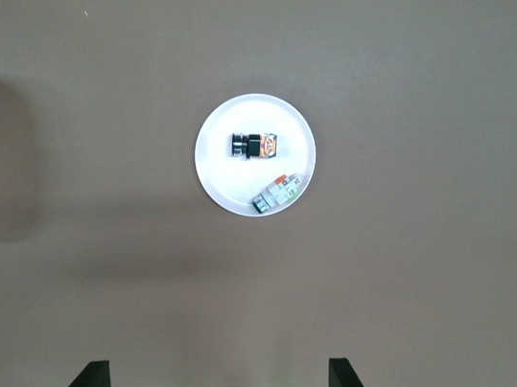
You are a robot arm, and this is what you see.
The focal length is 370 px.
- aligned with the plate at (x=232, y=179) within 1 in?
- no
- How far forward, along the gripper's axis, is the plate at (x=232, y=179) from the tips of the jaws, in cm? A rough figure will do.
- roughly 44 cm
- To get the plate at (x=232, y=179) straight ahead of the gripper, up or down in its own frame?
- up
